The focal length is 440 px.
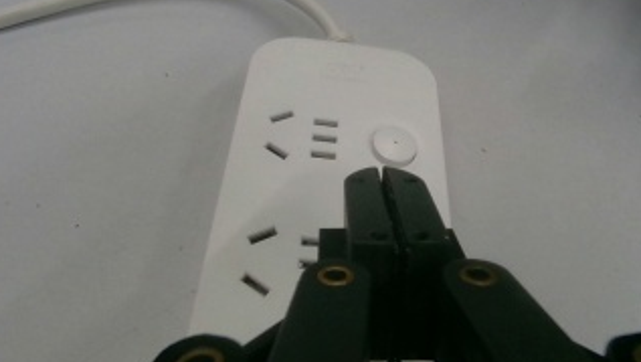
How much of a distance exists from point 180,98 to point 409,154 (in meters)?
0.10

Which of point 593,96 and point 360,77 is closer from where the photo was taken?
point 360,77

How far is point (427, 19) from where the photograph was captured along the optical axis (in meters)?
0.22

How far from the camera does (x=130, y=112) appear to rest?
17.3 cm

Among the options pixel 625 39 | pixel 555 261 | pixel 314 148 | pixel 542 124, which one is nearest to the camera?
pixel 314 148

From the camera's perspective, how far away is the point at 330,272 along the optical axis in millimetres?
73

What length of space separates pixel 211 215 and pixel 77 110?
0.230ft

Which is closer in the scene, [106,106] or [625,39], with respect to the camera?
[106,106]

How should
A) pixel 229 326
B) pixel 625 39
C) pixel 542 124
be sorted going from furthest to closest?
1. pixel 625 39
2. pixel 542 124
3. pixel 229 326

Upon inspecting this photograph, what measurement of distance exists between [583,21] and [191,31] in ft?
0.69

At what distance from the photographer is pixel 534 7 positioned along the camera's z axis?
0.24 metres

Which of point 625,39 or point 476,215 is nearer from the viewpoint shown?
point 476,215

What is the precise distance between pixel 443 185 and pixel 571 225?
0.07m

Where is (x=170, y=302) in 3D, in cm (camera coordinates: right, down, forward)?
(-4.6, 3.7, 13.7)

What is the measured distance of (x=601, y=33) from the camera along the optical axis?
23.5cm

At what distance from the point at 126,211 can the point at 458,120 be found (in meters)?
0.14

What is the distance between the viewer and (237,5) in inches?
8.39

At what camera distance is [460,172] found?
0.17 m

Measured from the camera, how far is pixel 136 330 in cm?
13.1

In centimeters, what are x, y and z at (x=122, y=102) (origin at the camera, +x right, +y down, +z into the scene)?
(-7.8, -3.1, 17.5)

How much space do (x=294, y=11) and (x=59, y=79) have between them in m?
0.11

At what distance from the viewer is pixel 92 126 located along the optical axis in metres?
0.17

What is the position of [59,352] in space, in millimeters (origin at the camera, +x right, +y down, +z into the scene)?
(-74, 49, 126)
